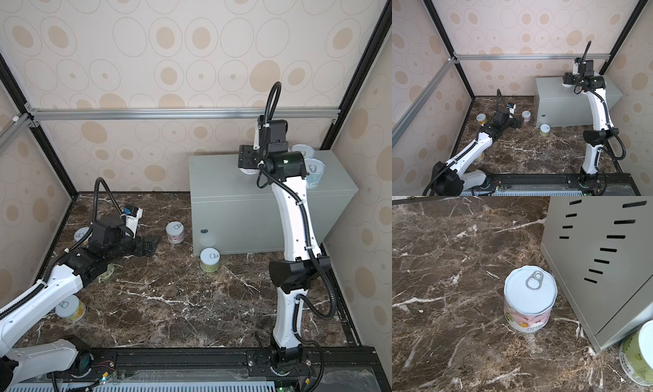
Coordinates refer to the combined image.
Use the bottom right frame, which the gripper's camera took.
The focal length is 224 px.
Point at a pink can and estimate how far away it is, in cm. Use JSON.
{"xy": [529, 299], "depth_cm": 30.4}
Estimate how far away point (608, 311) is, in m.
0.290
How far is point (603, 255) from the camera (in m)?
0.265
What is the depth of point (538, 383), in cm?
31.2
